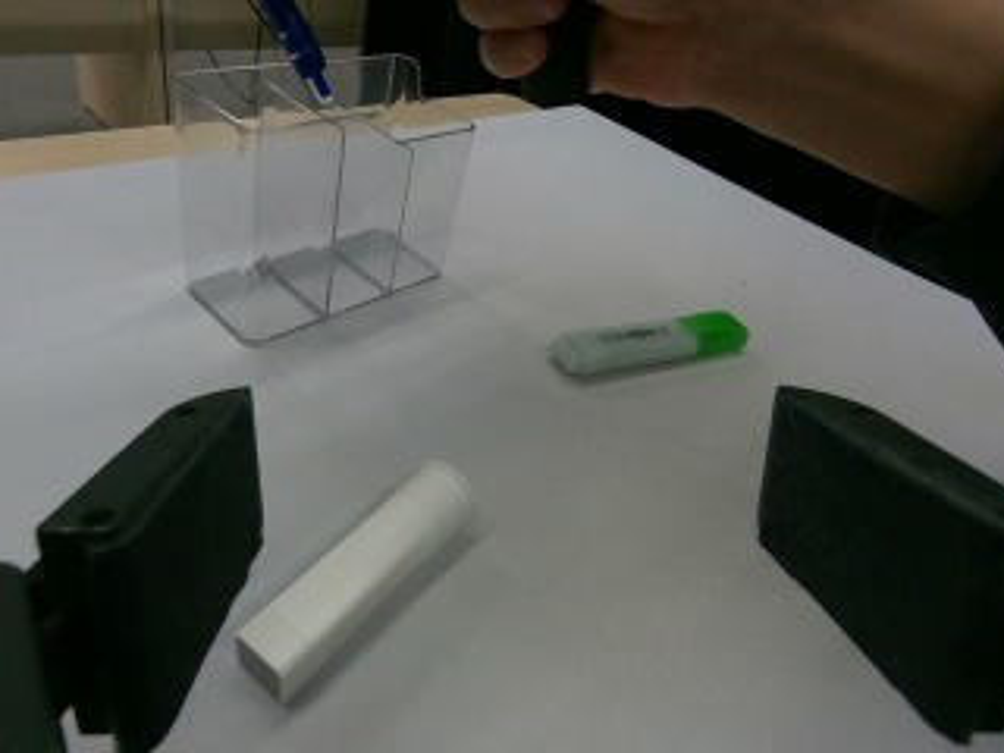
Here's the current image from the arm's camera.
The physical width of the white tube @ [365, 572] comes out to 2cm.
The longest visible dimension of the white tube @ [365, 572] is 9cm.
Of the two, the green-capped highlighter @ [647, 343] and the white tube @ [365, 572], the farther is the green-capped highlighter.
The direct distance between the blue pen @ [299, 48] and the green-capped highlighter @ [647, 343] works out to 21cm.
